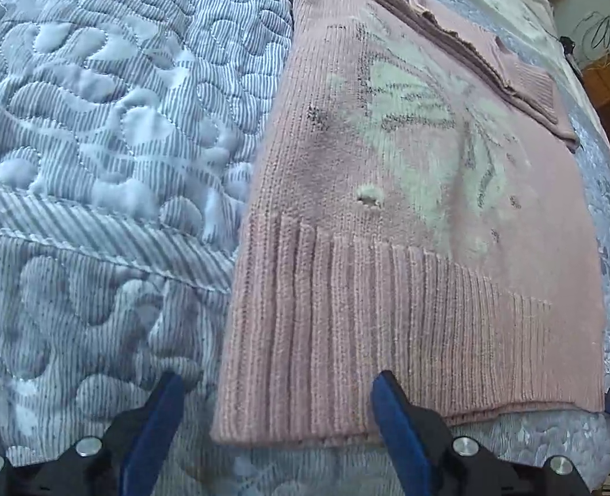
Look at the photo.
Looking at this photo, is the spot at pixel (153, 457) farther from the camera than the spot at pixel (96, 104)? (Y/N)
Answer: N
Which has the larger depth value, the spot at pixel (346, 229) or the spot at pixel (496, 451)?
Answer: Of the spot at pixel (346, 229) and the spot at pixel (496, 451), the one sitting further away is the spot at pixel (496, 451).
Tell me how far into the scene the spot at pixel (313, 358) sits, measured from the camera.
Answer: The spot at pixel (313, 358) sits 12.3 centimeters from the camera.
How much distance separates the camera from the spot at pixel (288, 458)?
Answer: The distance between the camera and the spot at pixel (288, 458) comes out to 11.8 centimeters.
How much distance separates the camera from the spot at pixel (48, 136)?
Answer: The depth at the spot at pixel (48, 136) is 10.2 centimeters.
